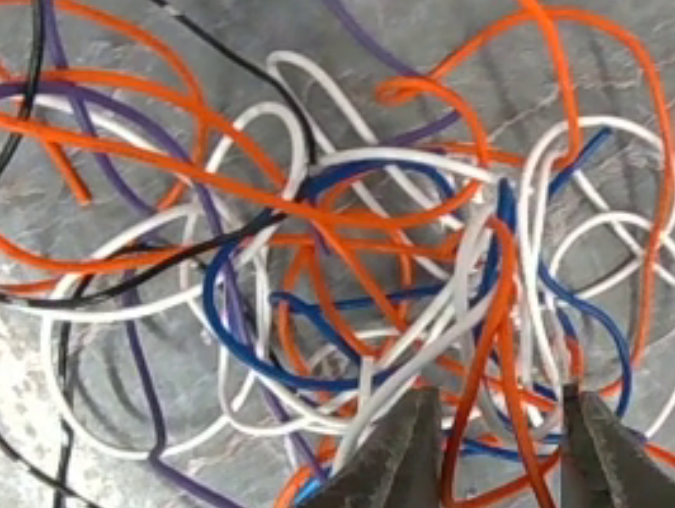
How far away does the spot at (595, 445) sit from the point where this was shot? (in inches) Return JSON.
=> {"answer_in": 4.6}
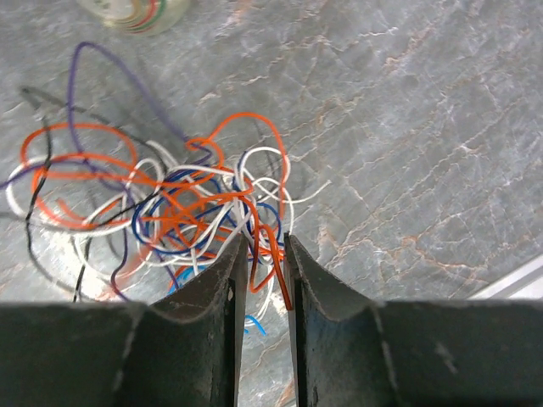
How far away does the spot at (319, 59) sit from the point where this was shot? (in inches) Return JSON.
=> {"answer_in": 8.8}
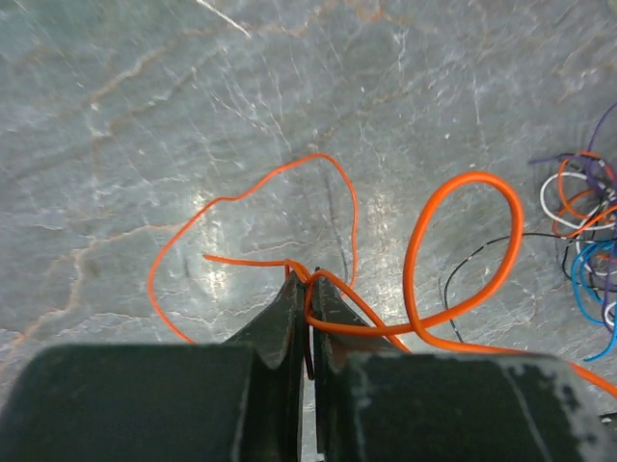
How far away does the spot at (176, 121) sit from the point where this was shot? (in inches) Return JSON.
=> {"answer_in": 9.0}
